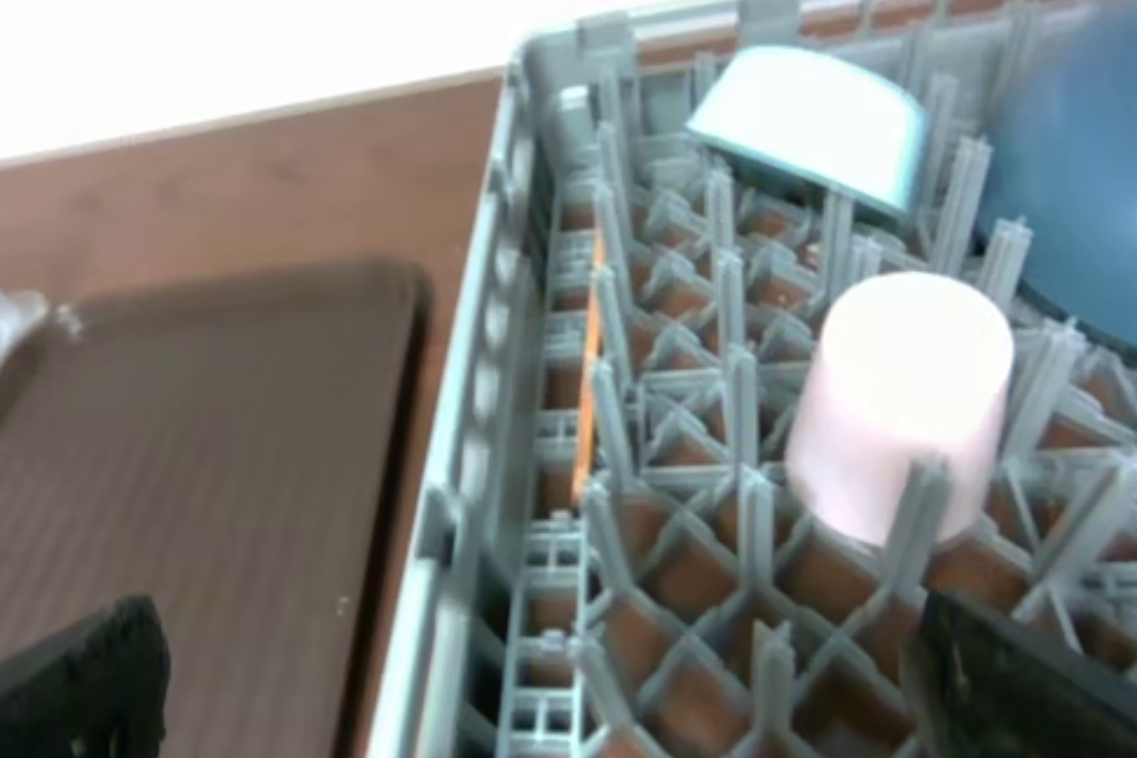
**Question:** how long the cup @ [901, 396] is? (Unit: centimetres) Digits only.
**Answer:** 10.2

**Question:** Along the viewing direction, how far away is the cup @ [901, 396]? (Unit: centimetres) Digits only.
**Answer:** 23.6

